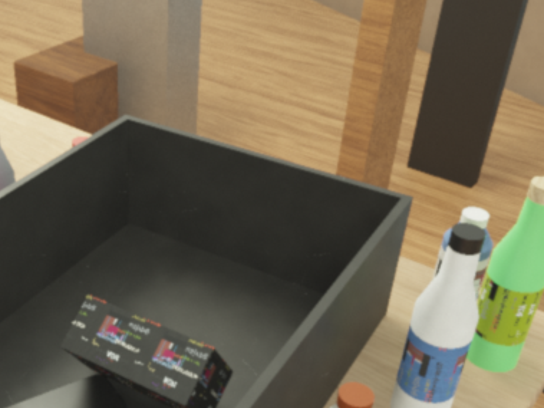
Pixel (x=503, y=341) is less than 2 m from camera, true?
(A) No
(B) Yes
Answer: (B) Yes
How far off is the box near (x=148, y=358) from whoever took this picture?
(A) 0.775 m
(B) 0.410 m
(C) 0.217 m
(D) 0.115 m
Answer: (A) 0.775 m
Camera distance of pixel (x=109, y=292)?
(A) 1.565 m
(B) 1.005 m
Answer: (B) 1.005 m
